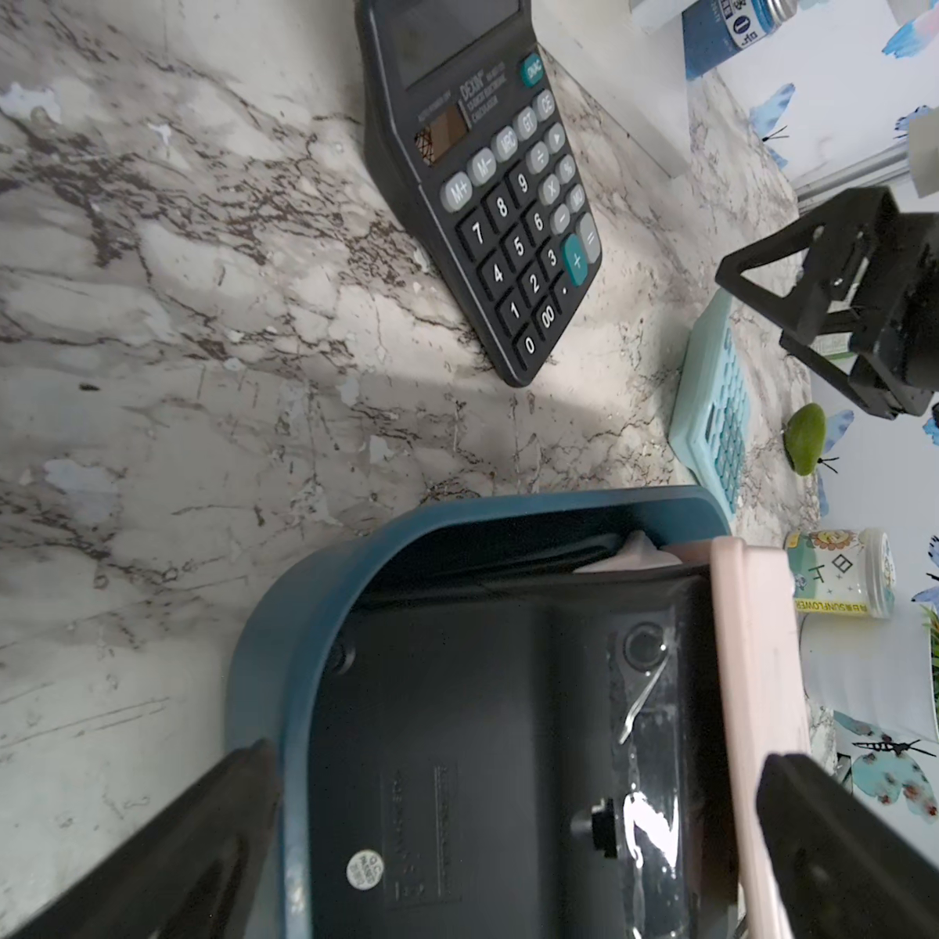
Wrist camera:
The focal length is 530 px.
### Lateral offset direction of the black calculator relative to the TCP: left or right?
left

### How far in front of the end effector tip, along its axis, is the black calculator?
Roughly 17.8 cm ahead of the tips.

